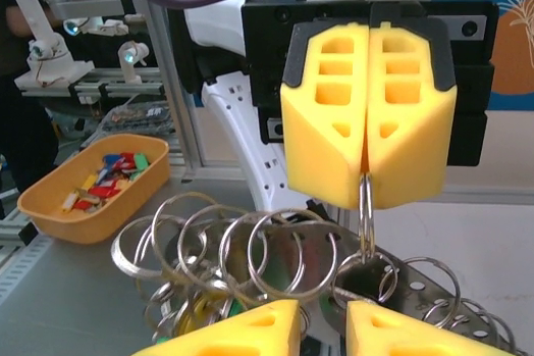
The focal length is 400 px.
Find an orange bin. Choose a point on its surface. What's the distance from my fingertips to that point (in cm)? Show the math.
Where the fingertips would meet: at (323, 318), depth ≈ 9.4 cm
Orange bin: at (78, 226), depth ≈ 60.9 cm
Forward = object depth - fingertip depth = 60.9 - 9.4 = 51.5 cm
Right of the fingertips ≈ -36.8 cm
Down from the fingertips ≈ 4.5 cm
Straight-line distance = sqrt(forward^2 + right^2 + down^2) = sqrt(51.5^2 + (-36.8)^2 + 4.5^2) = 63.5 cm
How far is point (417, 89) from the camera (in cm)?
11.3
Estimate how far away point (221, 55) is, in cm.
48.3
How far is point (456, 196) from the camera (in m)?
0.76
